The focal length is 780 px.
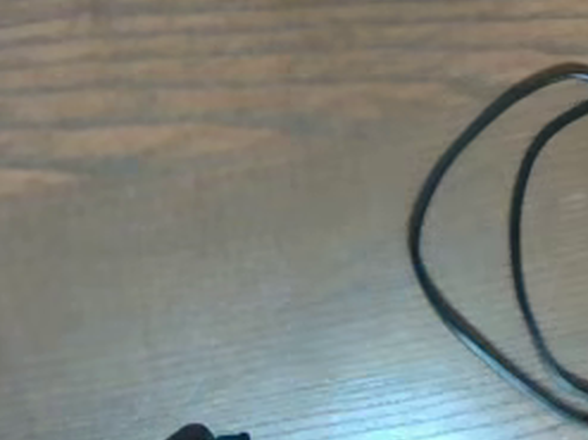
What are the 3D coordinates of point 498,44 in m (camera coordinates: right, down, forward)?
(0.094, -0.082, 0.346)

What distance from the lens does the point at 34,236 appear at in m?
0.36

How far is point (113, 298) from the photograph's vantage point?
35.4 centimetres

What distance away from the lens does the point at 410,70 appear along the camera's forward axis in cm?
34.8

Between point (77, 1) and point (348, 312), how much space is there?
17.9 cm

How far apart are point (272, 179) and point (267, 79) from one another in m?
0.04

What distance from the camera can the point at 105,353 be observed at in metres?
0.35

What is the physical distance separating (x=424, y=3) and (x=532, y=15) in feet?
0.17

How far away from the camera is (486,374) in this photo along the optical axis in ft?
1.14

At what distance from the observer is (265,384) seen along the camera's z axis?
35.1 cm

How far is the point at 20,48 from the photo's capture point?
356mm

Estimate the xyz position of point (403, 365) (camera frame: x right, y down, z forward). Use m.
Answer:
(0.050, 0.065, 0.348)

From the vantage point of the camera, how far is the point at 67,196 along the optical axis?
0.35 metres

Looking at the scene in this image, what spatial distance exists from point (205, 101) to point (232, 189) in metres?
0.04

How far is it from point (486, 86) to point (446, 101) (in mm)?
20

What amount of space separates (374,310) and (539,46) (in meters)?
0.14

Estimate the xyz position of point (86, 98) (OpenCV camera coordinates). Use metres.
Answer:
(-0.086, -0.053, 0.355)

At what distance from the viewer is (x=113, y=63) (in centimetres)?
35.4
